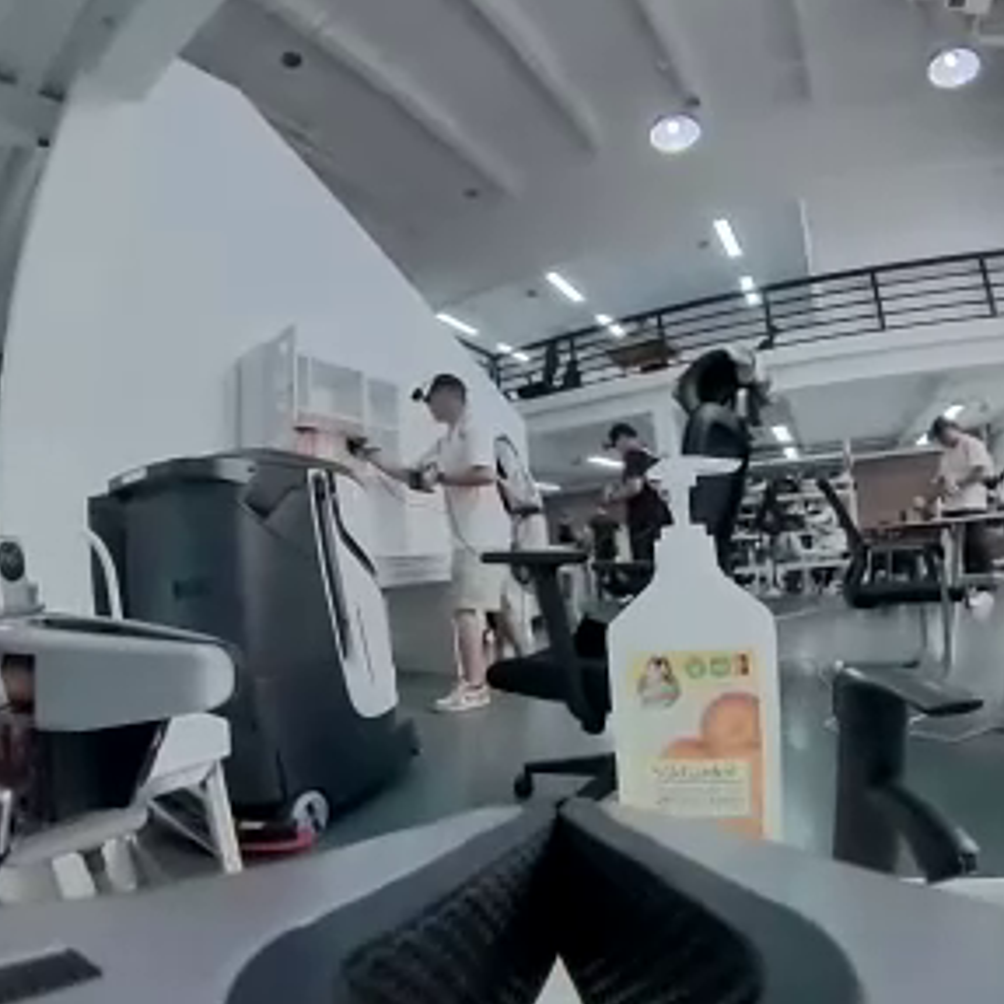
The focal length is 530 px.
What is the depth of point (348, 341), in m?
3.13
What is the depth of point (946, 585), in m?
1.90
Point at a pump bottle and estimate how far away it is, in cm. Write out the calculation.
Pixel: (694, 687)
Edges: (610, 652), (774, 645)
Size in pixels = sqrt((774 - 610)^2 + (652 - 645)^2) = 164 px
Real size: about 9.3 cm
Distance = focal length * real size / size in pixels = 530 * 9.3 / 164 = 30.1 cm
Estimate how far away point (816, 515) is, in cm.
557.7
